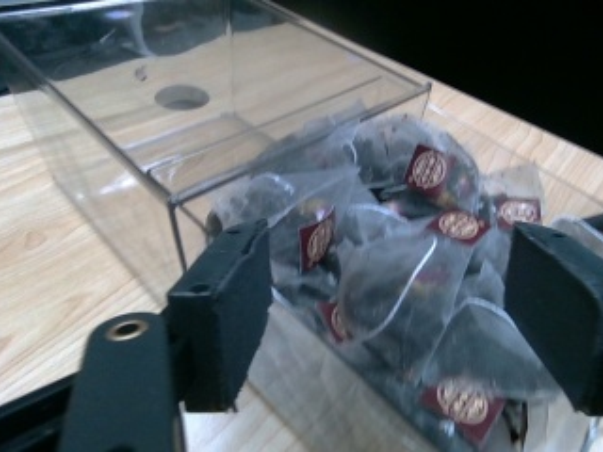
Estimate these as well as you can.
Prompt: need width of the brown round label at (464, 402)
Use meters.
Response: 0.015 meters

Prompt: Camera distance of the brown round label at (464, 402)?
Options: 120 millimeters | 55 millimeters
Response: 120 millimeters

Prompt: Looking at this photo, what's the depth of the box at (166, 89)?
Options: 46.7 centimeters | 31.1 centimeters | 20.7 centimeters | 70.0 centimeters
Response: 31.1 centimeters

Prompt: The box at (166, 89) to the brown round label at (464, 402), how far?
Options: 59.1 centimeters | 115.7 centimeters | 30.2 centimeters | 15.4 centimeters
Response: 30.2 centimeters

